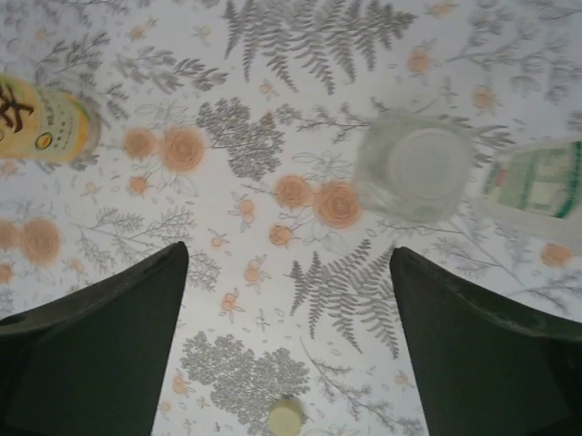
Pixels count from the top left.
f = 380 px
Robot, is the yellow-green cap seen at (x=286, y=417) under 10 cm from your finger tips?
Nope
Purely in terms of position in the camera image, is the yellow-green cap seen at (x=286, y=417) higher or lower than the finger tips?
Lower
